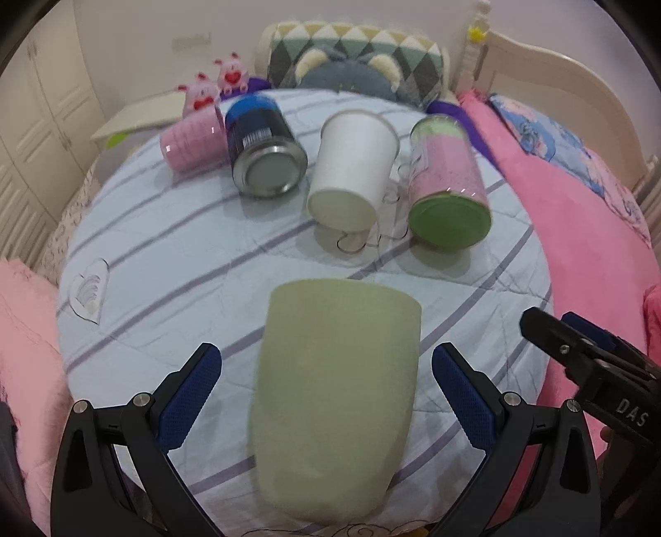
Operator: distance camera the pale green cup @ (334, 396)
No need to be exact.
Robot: 85 mm
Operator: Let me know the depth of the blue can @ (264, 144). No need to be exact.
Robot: 174 mm
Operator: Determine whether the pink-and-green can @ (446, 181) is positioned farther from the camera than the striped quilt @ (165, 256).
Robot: No
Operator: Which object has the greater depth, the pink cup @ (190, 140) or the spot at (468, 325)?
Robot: The pink cup @ (190, 140)
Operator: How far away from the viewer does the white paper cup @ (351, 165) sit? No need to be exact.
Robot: 167 mm
